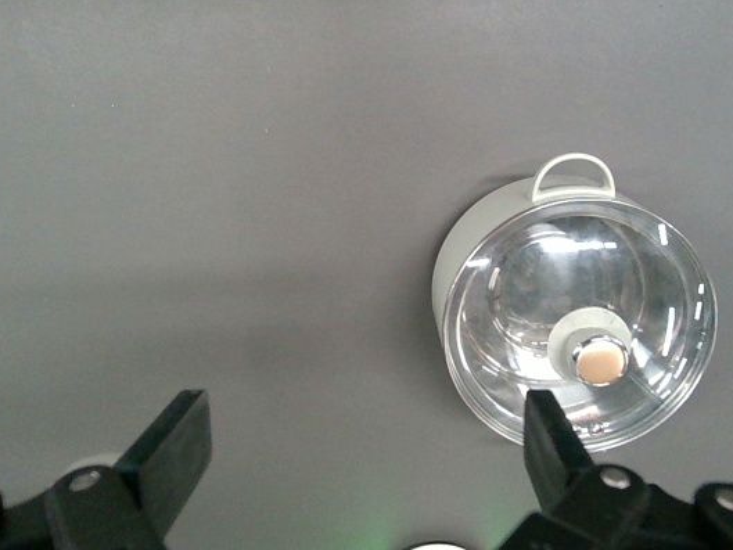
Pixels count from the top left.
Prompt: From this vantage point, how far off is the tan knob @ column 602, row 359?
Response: 41.8 centimetres.

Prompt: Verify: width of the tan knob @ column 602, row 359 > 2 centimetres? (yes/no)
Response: yes

